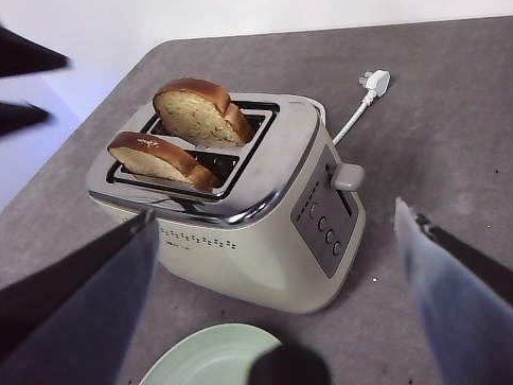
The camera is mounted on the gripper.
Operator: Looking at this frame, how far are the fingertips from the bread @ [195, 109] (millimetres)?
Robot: 349 mm.
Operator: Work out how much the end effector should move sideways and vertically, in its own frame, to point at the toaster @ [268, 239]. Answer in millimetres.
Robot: Go 9 mm left and 156 mm down.
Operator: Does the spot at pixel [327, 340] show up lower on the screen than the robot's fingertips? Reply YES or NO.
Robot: YES.
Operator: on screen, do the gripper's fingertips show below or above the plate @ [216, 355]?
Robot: In the camera image, the gripper's fingertips are above the plate @ [216, 355].
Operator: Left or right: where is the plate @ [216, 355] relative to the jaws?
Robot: I'd say left.
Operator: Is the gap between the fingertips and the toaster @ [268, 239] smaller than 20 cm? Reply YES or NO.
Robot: NO
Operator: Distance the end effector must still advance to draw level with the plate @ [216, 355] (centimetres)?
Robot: Close to 26.1 cm.
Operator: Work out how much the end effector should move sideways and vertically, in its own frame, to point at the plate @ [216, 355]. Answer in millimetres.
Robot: You'd move 65 mm left and 325 mm down.
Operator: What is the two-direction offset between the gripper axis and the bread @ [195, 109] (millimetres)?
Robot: You'd move 83 mm left and 80 mm down.
